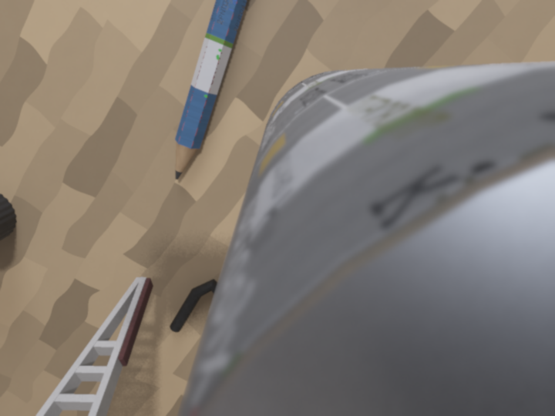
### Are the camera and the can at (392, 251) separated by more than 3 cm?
No.

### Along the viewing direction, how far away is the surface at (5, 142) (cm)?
14.2

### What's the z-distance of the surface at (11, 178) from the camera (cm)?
14.7

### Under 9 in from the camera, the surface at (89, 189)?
Yes.

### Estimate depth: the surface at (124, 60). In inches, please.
5.2

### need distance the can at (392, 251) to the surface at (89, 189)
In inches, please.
6.2

